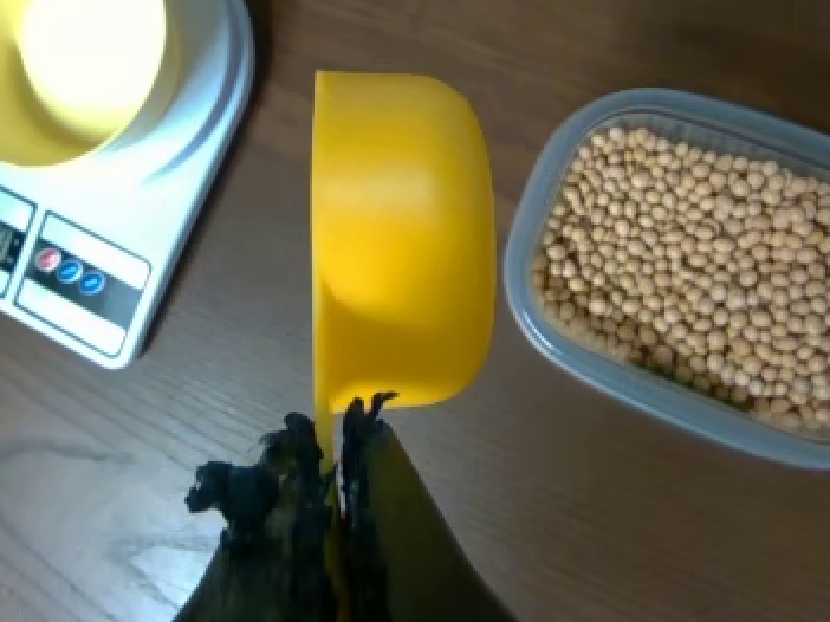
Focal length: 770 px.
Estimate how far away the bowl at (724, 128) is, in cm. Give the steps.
Physical size ≈ 12.2 cm
Edge pixels: (688, 428), (803, 128)
Size in pixels = √((803 − 688)² + (428 − 128)²) = 321 px
Distance from the camera = focal length × physical size ÷ size in pixels = 770 × 12.2 ÷ 321 = 29.3 cm
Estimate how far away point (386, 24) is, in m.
0.395
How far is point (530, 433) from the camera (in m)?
0.364
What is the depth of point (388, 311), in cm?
9.9
